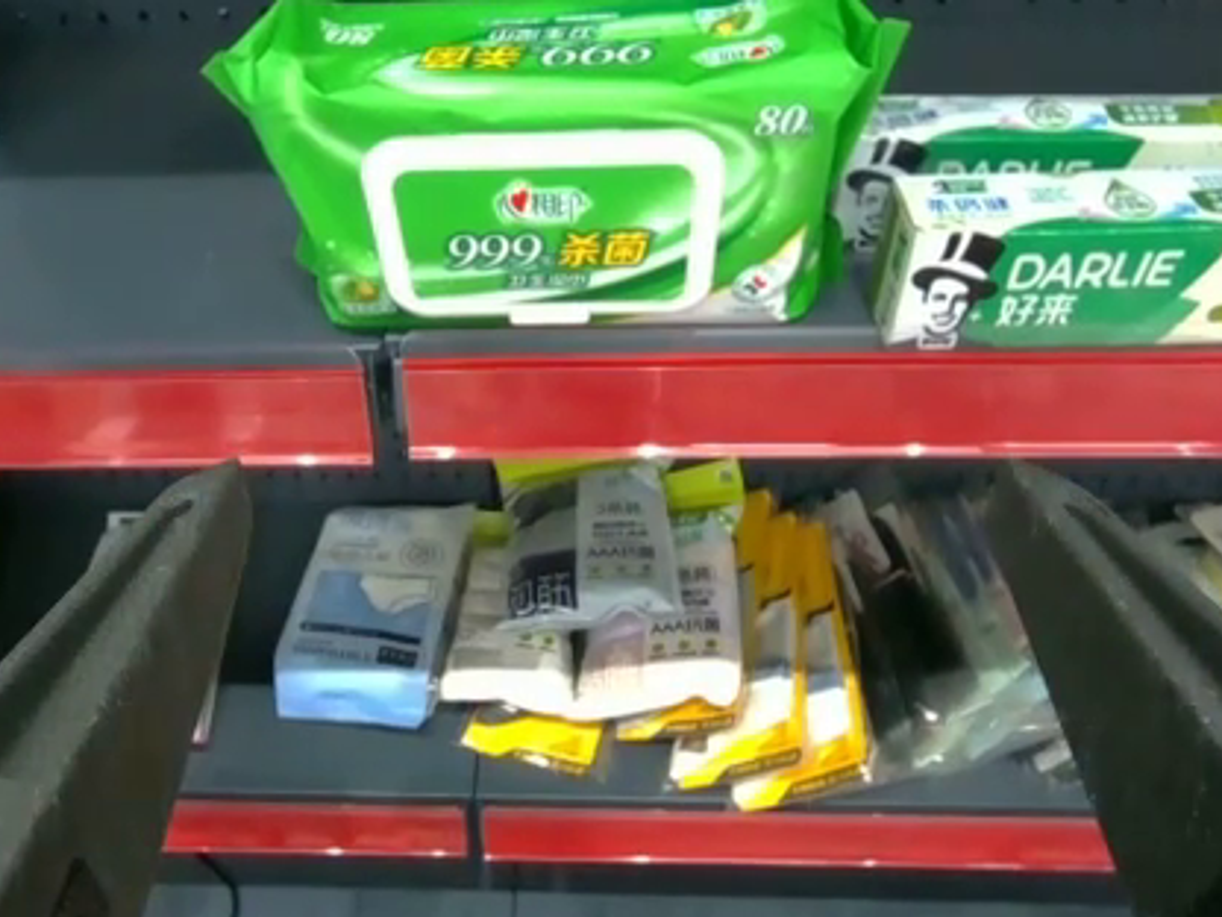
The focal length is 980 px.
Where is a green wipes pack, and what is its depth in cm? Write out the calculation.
Location: (559, 163)
Endpoints: (274, 164), (841, 164)
Size in pixels = 841 - 274 = 567 px
Physical size: about 18.5 cm
Depth = focal length * physical size / size in pixels = 980 * 18.5 / 567 = 32.0 cm
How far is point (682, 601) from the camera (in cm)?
71.0
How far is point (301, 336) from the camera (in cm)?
39.6
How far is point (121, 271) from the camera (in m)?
0.436
